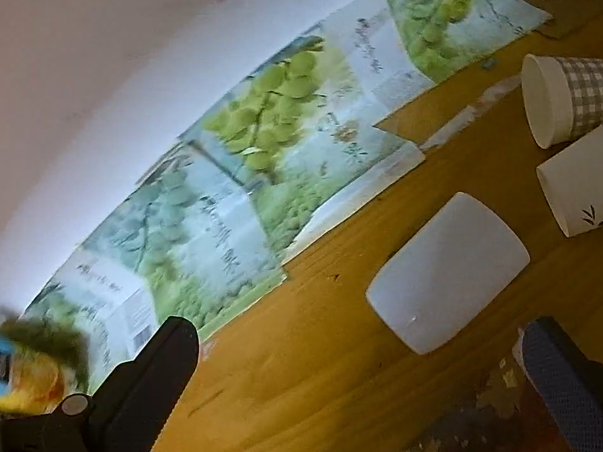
Query: If the arm reached for the image centre instead of the plain white cup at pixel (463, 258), which way would it need to shift to reach the plain white cup, left or right?
Result: right
Query: Where would the plain white cup land, bottom or top, once the image is given a quarter-turn counterclockwise?
Result: top
